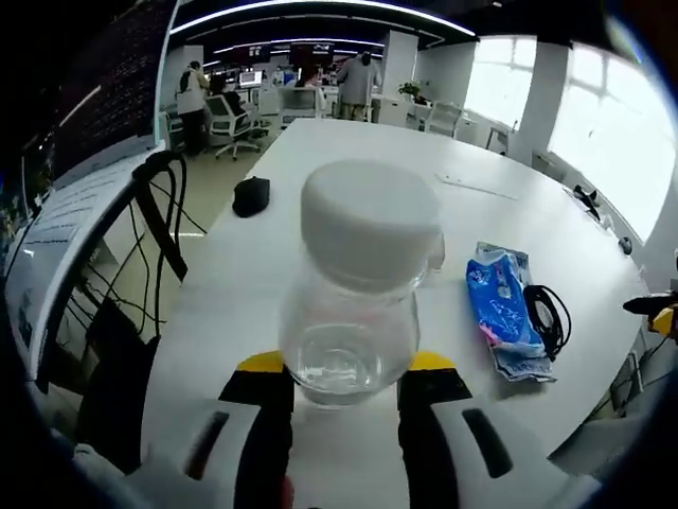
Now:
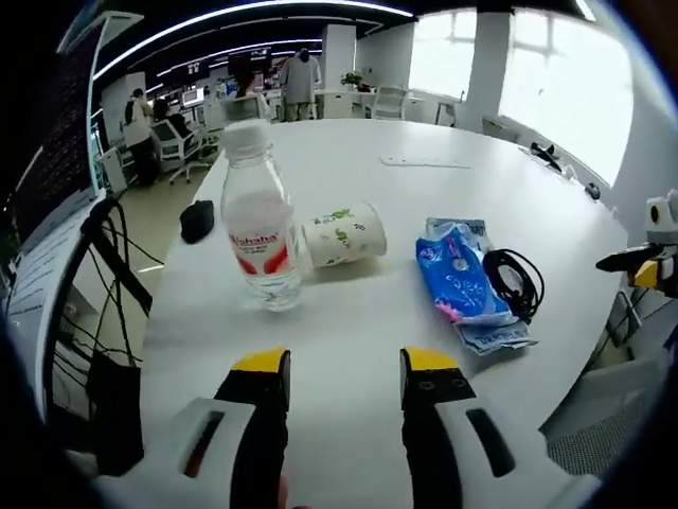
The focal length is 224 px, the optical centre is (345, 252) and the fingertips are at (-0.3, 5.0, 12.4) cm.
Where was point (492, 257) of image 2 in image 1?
[531, 291]
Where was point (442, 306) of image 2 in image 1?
[484, 329]
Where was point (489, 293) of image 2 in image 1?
[526, 324]
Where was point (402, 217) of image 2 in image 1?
[454, 236]
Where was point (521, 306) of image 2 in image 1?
[549, 343]
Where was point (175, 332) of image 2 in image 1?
[205, 301]
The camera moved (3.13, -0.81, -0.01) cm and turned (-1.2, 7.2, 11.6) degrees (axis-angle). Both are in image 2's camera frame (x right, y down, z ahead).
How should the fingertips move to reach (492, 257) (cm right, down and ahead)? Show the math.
Same point in image 1: (531, 291)
Lens distortion: too large to triangulate
Estimated depth ≈ 25.3 cm
Right of the camera ≈ 19.6 cm
Down from the camera ≈ 0.6 cm
From the fingertips = (right, down, depth) − fingertips = (19.6, 0.6, 25.3) − (-0.3, 5.0, 12.4) = (19.9, -4.4, 12.9) cm
Between the fingers? no
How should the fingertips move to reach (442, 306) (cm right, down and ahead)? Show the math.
Same point in image 1: (484, 329)
Lens distortion: too large to triangulate
Estimated depth ≈ 20.2 cm
Right of the camera ≈ 9.5 cm
Down from the camera ≈ 5.4 cm
From the fingertips = (right, down, depth) − fingertips = (9.5, 5.4, 20.2) − (-0.3, 5.0, 12.4) = (9.8, 0.4, 7.8) cm
Between the fingers? no
